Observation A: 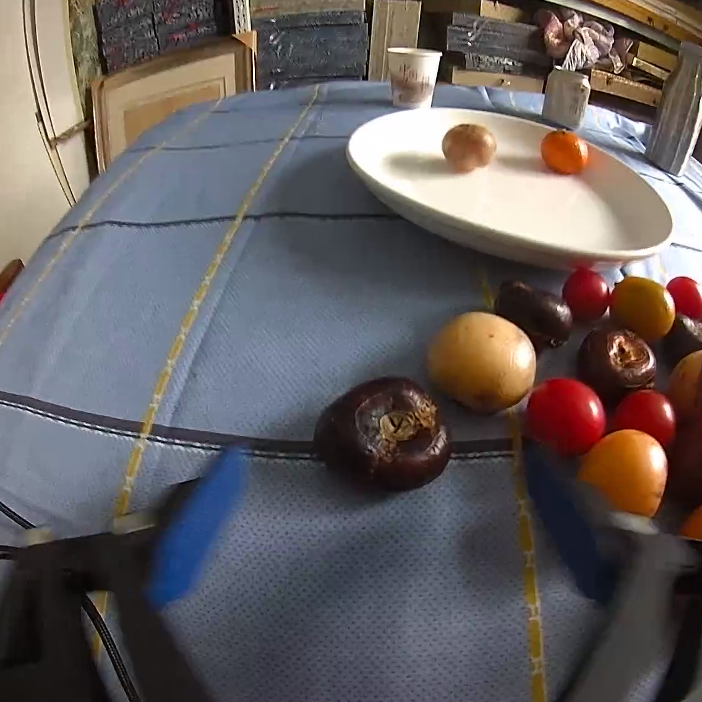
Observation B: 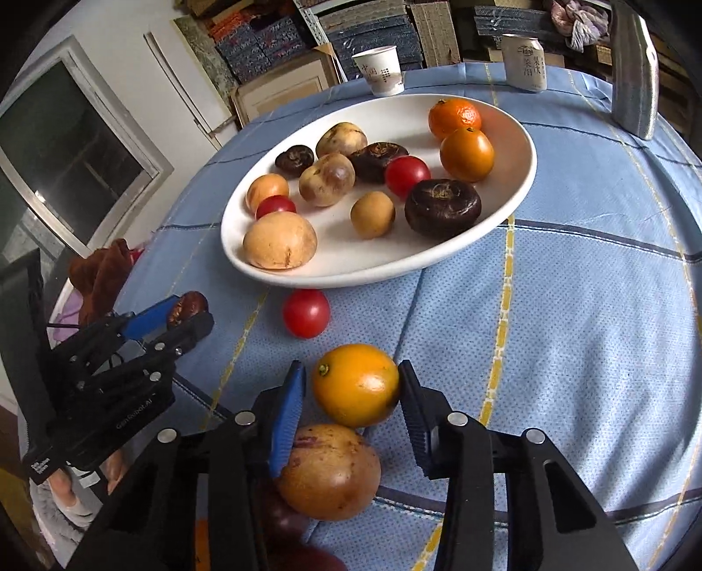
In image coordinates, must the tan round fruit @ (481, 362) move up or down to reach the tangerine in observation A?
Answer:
Up
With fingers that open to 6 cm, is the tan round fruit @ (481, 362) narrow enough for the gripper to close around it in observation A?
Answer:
Yes
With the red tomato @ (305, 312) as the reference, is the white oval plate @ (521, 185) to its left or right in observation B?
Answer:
Right
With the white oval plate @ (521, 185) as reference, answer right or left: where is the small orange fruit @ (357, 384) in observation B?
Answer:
Left
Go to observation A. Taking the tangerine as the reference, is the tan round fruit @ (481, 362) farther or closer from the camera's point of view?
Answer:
Closer
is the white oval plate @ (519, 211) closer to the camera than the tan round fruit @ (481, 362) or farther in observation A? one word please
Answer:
Farther
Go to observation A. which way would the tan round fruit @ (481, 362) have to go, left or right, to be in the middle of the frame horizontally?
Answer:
Left
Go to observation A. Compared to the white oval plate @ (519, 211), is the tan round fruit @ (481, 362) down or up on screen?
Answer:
Down
